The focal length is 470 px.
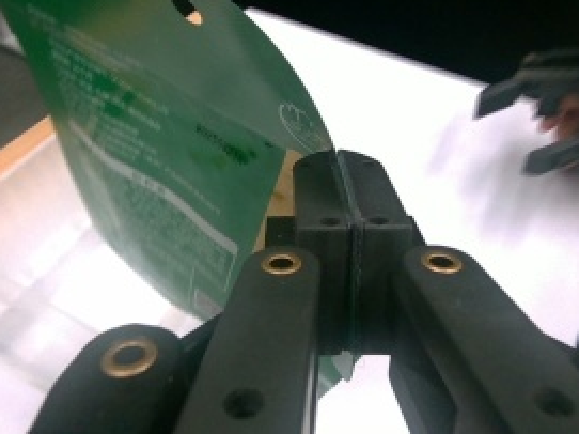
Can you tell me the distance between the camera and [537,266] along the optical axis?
0.39 meters

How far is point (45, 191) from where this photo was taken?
1.149 ft

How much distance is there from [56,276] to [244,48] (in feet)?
1.08

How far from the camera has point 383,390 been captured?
328mm

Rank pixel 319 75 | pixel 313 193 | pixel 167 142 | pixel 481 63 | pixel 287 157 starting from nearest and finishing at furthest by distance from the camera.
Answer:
pixel 313 193
pixel 287 157
pixel 167 142
pixel 319 75
pixel 481 63

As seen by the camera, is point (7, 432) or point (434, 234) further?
point (434, 234)

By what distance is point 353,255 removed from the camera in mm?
88

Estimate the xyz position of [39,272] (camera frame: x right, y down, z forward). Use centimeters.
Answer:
(-19.6, 4.3, 37.0)

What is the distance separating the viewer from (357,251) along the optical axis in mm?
87

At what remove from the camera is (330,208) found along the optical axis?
0.305 ft

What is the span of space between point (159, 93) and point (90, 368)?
103 mm

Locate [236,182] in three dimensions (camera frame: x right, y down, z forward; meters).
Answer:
(-0.018, -0.012, 0.155)

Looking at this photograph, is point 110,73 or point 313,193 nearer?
point 313,193

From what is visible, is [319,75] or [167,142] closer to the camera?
[167,142]

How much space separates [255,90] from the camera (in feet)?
0.39

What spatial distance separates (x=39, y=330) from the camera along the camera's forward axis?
0.34 metres

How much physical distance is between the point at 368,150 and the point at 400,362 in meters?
0.41

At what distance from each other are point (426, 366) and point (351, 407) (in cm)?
27.4

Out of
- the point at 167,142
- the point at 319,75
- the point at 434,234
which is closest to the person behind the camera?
the point at 167,142

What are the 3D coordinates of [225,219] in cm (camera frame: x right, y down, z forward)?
(-2.3, 0.1, 17.1)

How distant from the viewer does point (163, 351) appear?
0.204ft

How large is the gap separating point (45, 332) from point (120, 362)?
1.070 feet

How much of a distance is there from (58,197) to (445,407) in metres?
0.36
